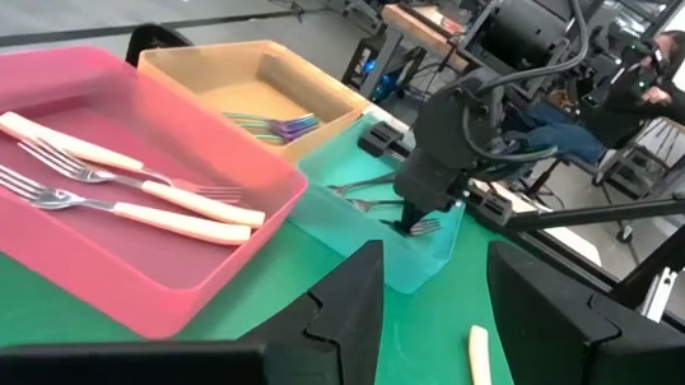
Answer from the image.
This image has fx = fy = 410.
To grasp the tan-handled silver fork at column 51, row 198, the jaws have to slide left.
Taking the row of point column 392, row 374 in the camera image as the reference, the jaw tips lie above it.
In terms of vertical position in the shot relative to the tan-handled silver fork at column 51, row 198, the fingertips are further down.
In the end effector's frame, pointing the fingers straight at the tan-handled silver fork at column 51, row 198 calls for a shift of 0.284 m to the left and 0.062 m down.
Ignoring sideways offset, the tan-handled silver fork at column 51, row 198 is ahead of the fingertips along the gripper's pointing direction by 0.200 m.
